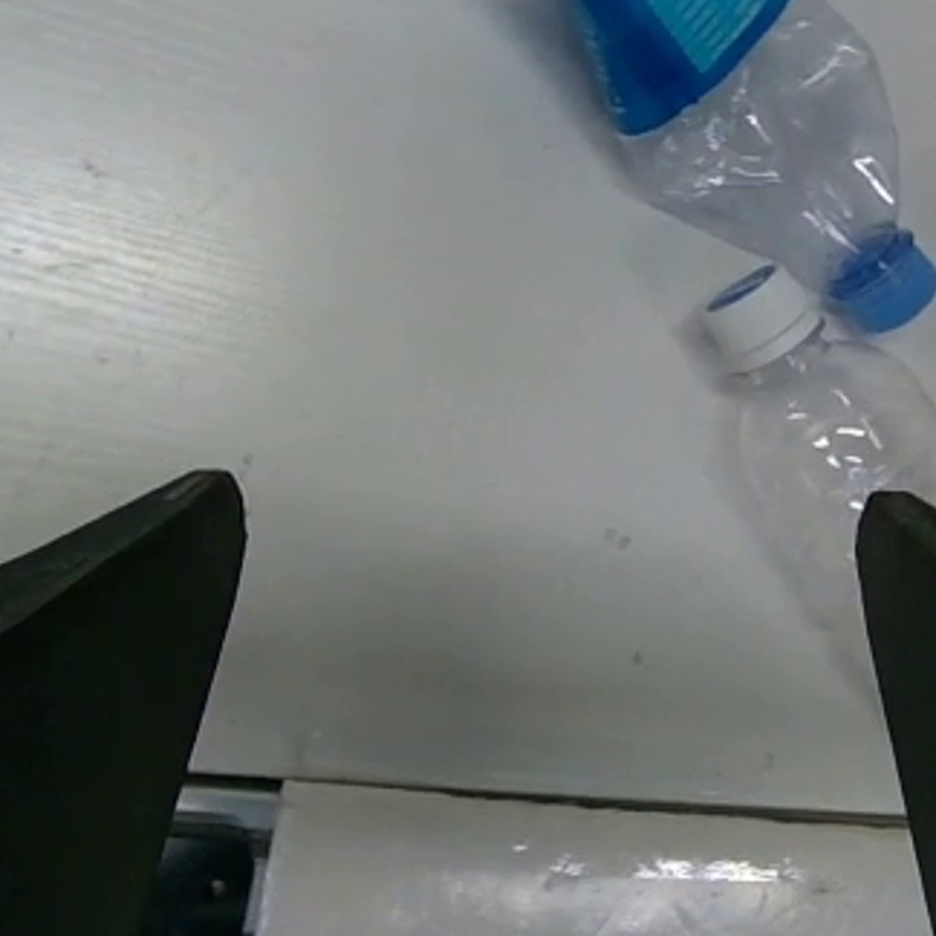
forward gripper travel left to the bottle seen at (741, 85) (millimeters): 194
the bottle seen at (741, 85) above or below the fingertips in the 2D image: above
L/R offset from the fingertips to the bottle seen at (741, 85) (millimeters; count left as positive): -48
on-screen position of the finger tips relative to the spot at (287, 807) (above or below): above
